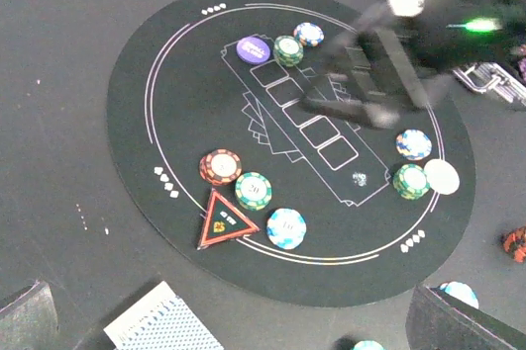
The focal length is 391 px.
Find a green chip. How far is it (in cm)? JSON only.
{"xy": [255, 189], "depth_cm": 42.4}
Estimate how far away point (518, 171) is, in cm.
52.8
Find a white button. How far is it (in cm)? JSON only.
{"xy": [441, 176], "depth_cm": 49.1}
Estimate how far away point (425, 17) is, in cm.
24.2
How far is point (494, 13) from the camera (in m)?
0.215
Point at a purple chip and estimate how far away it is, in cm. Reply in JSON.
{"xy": [255, 48], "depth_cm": 53.1}
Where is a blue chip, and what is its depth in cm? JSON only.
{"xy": [286, 227], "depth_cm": 41.3}
